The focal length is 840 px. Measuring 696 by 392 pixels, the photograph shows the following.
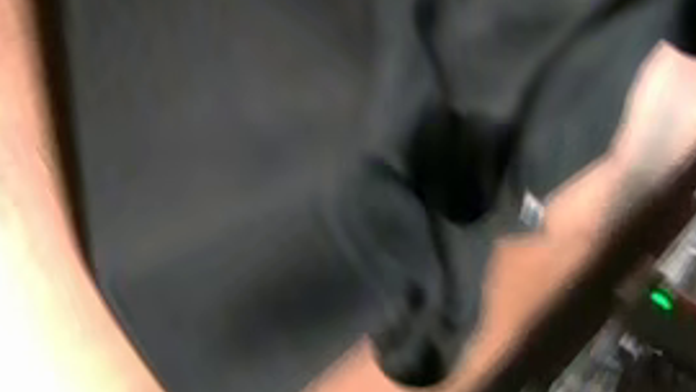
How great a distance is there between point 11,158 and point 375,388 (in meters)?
0.224

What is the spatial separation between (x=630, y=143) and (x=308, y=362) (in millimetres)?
297

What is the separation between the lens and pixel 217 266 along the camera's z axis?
0.186m

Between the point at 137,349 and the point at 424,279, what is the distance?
0.305ft

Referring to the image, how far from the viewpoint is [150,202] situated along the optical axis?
0.514ft

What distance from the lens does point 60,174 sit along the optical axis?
14.3 cm

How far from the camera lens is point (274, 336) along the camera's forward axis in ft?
0.695

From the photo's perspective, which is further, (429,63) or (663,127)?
(663,127)

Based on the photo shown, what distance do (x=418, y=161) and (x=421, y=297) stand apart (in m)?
0.047

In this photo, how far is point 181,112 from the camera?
0.147m

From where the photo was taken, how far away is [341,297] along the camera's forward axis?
22.1 centimetres

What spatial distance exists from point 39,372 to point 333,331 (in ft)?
0.268

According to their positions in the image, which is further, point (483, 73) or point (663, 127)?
point (663, 127)

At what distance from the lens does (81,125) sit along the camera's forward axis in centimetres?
13.3

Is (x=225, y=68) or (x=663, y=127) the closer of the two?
(x=225, y=68)

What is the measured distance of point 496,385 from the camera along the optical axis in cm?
45.0

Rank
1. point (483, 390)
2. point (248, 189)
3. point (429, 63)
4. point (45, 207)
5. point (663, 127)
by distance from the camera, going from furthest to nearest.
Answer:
point (663, 127), point (483, 390), point (429, 63), point (248, 189), point (45, 207)

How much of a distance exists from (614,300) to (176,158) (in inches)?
15.77

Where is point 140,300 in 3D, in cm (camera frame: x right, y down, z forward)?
(-4.3, 2.2, 17.3)

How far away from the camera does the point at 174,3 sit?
13.1 cm

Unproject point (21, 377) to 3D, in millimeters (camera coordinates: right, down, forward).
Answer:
(-64, 36, 162)

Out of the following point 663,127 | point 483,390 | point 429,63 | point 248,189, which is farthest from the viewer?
point 663,127

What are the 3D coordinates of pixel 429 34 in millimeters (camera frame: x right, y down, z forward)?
(18, -38, 196)
